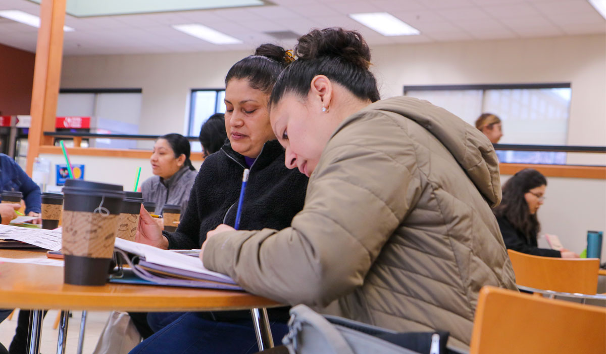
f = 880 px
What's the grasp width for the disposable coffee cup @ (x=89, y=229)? 0.08 m
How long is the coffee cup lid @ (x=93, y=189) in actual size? 0.08 m
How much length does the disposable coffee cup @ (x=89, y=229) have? 0.14 m
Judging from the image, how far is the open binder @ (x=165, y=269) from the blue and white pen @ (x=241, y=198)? 0.39 m
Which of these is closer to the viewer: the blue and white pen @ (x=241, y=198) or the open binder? the open binder
